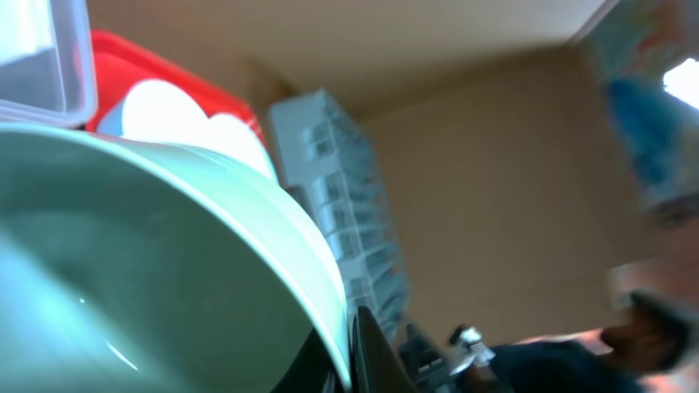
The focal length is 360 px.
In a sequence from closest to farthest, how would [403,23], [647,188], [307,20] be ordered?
[307,20] → [403,23] → [647,188]

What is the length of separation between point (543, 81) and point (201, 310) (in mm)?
1028

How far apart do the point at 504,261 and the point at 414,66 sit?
560 millimetres

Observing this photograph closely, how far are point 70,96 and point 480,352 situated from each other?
0.587 metres

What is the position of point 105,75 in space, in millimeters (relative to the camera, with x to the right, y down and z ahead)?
(-222, -110, 317)

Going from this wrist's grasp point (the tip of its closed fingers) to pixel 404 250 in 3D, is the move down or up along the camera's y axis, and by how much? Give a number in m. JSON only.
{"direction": "down", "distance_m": 0.116}

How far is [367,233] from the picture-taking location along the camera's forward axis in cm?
71.4

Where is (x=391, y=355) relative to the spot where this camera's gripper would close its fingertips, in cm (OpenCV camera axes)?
(0.9, -0.4, -2.8)

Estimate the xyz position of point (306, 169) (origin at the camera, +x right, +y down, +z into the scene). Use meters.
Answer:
(-0.078, -0.050, 0.632)

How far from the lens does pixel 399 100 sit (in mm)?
966

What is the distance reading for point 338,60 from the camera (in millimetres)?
709

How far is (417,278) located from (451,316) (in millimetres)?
135

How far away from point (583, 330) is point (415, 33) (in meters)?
0.842

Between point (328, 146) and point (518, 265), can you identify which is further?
point (518, 265)

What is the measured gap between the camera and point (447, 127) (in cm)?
98.2

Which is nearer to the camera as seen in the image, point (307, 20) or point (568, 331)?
point (307, 20)

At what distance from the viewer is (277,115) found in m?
0.646

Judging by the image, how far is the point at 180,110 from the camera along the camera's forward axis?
13.00 inches

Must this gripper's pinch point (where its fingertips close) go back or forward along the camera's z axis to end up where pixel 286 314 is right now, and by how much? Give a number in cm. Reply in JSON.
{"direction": "forward", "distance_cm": 3.7}

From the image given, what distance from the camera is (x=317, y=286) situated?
0.260 feet

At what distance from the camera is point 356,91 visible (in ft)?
2.804

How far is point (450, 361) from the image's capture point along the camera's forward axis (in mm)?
510

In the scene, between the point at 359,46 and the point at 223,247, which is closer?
the point at 223,247

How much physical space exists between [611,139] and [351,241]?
2.459ft

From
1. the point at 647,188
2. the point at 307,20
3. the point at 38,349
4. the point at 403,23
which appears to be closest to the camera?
the point at 38,349

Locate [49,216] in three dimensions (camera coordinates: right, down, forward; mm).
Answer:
(-103, 6, 120)

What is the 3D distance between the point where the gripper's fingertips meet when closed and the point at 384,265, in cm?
71.2
